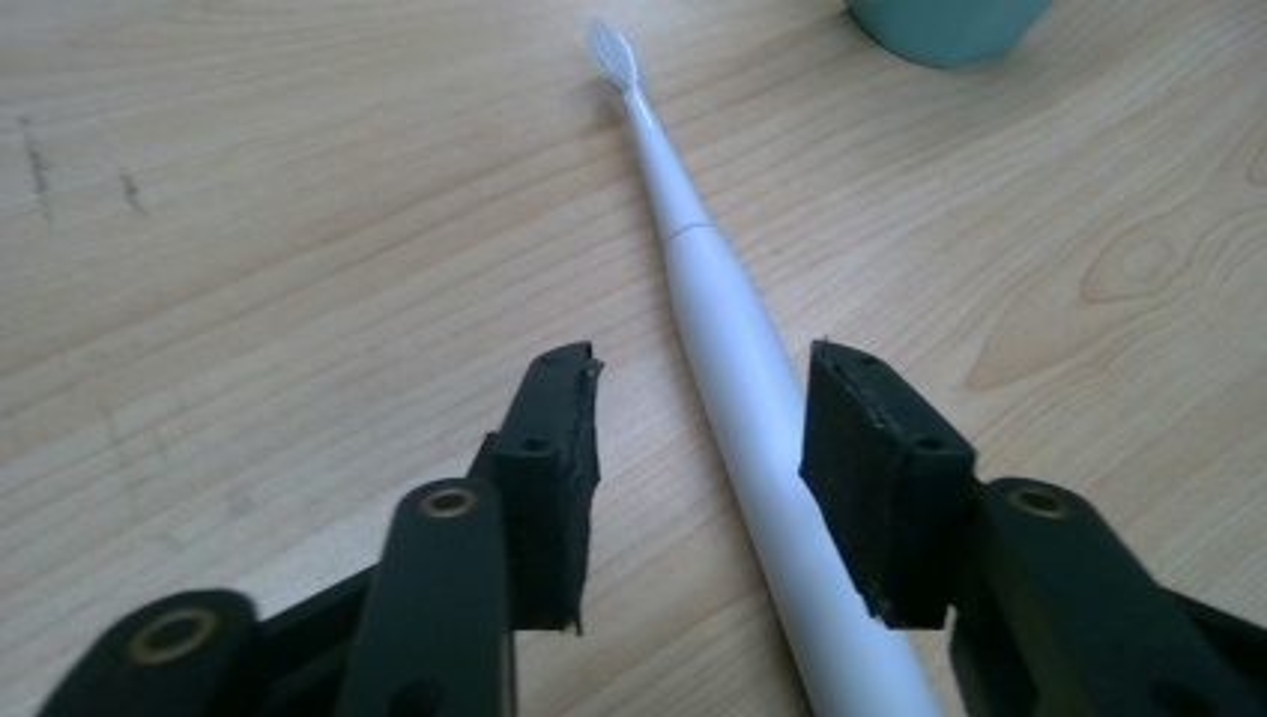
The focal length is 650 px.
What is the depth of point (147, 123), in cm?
19.1
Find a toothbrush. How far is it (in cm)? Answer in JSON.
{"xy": [733, 342], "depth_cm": 16.5}
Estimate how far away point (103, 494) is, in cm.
15.0
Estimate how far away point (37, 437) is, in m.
0.154
